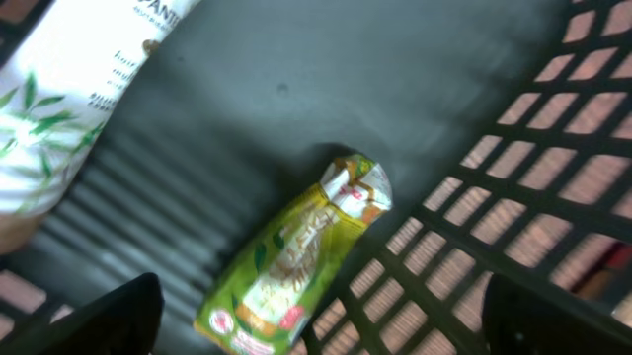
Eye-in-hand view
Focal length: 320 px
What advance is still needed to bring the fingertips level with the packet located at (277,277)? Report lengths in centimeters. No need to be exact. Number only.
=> 6
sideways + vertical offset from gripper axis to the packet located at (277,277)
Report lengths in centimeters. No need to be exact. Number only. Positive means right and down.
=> -2, 5
